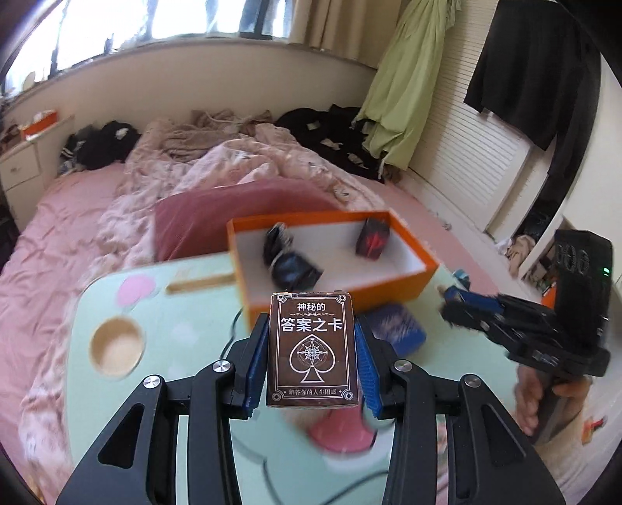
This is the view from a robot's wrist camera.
A grasp on the dark red-marked pack at pixel (372, 238) requires a jaw opening of about 43 millimeters.
Between the brown card deck and the blue pack at pixel (397, 326), the one that lies farther from the camera is the blue pack.
The 3D distance between the pale green table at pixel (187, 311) and the orange box at pixel (404, 284) comes to 251 millimeters.
Measured along its longest side, the dark red-marked pack at pixel (372, 238) is about 61 millimeters.
The Euclidean distance from the blue pack at pixel (397, 326) to the black-and-blue pack at pixel (292, 264) measures 139 millimeters.
